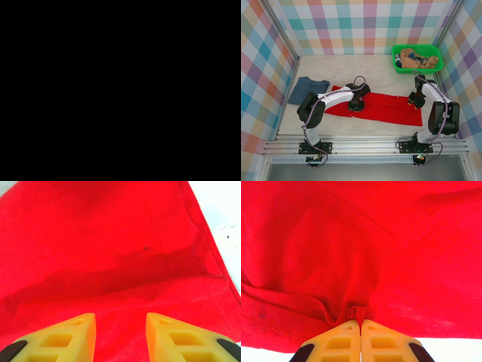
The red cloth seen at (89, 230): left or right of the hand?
left
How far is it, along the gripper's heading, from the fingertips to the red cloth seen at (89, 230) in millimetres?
approximately 48 millimetres
